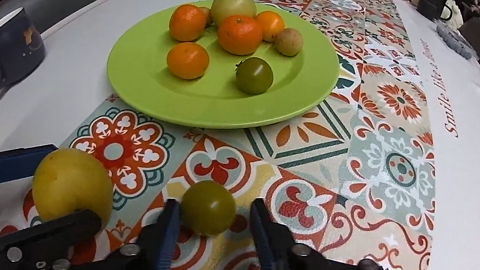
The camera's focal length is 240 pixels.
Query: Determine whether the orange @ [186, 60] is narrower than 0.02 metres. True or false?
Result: false
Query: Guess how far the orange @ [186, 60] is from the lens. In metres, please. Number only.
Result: 0.181
